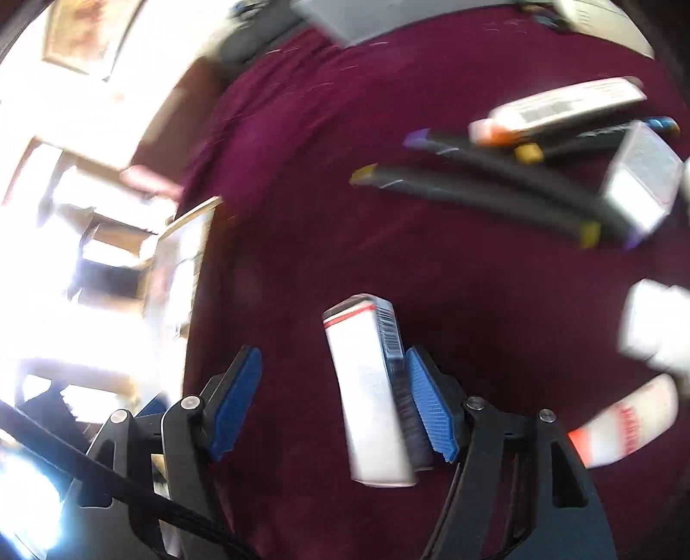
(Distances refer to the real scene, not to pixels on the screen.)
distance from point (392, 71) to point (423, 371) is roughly 0.26 m
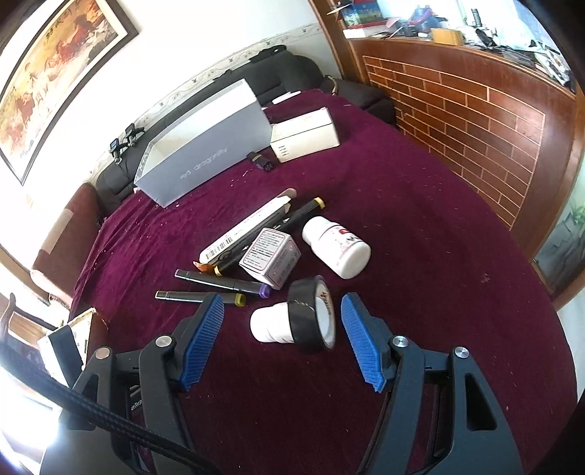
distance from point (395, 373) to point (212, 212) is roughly 0.34 m
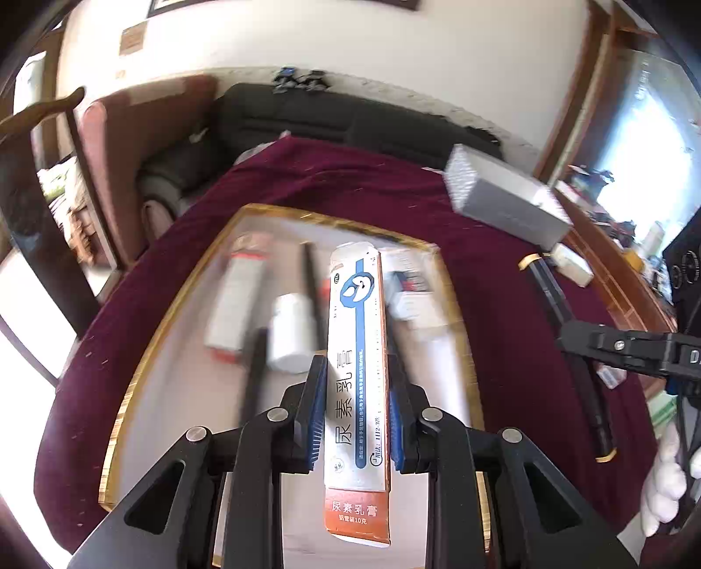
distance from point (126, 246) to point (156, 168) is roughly 0.42 m
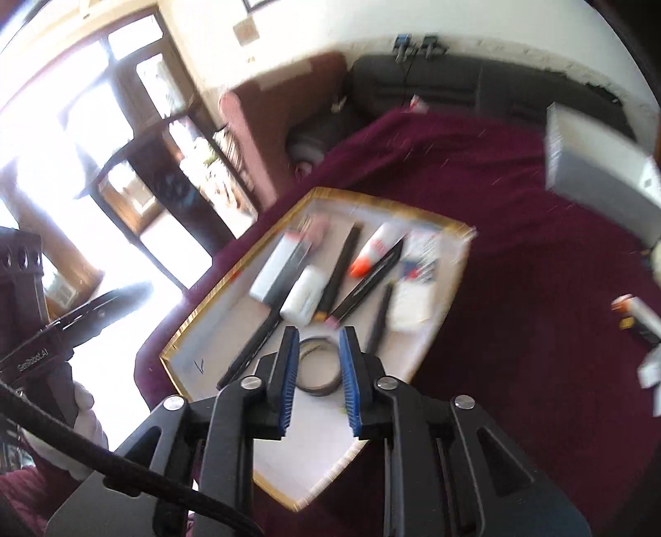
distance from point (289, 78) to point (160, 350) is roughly 1.42 m
